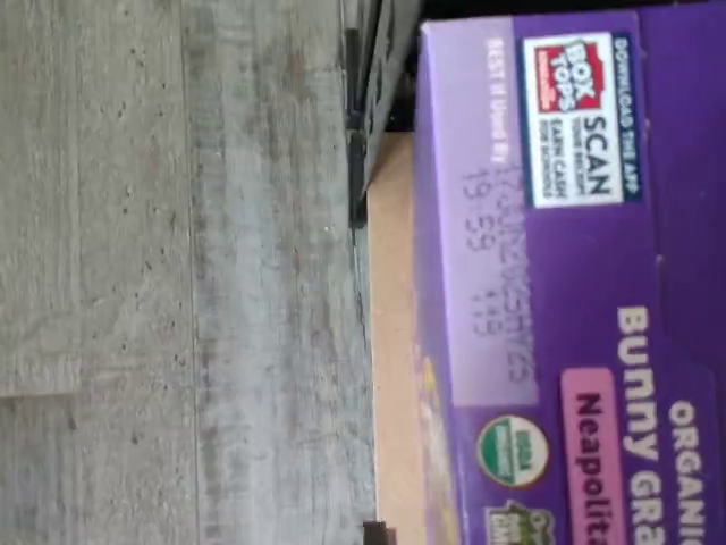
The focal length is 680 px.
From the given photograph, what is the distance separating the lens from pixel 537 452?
97 millimetres

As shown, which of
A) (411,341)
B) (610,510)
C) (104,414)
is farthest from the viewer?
(104,414)

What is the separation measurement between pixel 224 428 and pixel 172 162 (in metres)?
0.143

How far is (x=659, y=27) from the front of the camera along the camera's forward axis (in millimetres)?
102

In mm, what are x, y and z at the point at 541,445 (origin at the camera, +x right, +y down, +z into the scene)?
(24, 23, 97)

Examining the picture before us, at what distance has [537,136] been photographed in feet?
0.333

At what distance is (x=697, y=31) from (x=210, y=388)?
0.305 meters

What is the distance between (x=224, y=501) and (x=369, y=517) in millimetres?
76

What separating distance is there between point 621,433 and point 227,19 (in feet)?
1.124

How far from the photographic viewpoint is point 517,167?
101mm

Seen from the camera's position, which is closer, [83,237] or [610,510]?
[610,510]

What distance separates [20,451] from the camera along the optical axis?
13.75 inches

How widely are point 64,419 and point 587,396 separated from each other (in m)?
0.321

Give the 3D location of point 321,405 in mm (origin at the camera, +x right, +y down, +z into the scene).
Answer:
(-27, 65, 365)

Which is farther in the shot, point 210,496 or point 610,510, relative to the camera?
point 210,496

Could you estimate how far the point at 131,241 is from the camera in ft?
1.187

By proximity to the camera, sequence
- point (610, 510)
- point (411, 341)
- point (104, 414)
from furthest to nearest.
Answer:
1. point (104, 414)
2. point (411, 341)
3. point (610, 510)

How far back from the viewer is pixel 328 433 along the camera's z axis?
14.35 inches

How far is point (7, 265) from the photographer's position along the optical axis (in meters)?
0.356

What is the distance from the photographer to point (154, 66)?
36.9cm

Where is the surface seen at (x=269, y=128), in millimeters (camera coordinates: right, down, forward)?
(-56, -85, 373)

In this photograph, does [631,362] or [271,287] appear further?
[271,287]

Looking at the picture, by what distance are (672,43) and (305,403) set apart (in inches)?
11.50
